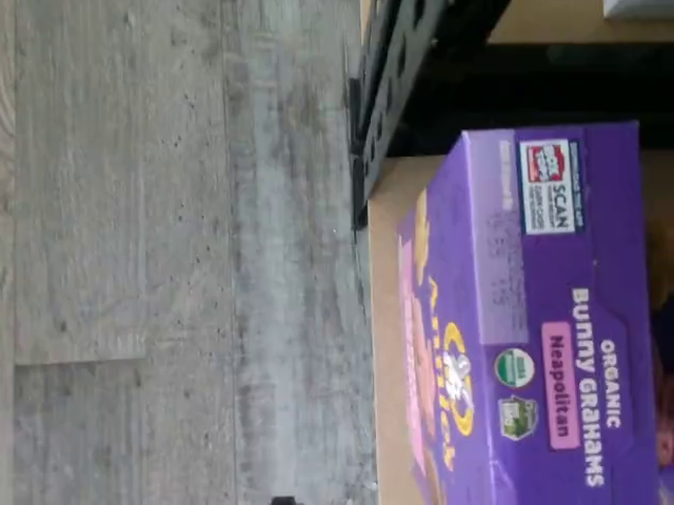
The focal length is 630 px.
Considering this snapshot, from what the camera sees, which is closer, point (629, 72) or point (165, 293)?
point (629, 72)

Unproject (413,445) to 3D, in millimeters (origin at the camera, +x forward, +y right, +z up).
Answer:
(321, 34, -92)

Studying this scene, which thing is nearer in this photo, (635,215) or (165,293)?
(635,215)

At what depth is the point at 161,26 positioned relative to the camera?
0.450 metres

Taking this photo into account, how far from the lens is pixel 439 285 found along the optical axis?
212 millimetres

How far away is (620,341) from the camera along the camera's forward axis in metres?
0.163

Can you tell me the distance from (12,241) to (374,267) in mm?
248

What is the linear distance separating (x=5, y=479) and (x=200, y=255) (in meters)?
0.189

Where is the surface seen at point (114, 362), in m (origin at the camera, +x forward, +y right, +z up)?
(0.423, -0.153, -0.065)

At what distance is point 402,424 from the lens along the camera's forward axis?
35.9 centimetres

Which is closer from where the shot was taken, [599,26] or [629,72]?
[629,72]

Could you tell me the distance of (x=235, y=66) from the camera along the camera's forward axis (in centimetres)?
45.0

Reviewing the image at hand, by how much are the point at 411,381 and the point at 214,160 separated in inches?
8.92

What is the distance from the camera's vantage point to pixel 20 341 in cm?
42.1

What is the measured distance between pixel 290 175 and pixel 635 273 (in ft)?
1.012

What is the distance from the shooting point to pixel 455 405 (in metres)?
0.199

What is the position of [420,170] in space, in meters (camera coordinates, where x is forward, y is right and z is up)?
(0.374, 0.044, 0.055)

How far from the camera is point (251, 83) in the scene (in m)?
0.450

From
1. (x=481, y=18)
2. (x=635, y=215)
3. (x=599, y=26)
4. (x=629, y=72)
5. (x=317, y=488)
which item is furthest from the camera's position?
(x=317, y=488)

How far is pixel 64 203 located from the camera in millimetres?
433

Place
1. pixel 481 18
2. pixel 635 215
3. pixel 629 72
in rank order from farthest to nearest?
pixel 629 72 → pixel 481 18 → pixel 635 215

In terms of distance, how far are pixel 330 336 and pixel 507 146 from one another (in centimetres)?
28.3

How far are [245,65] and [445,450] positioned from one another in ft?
1.068
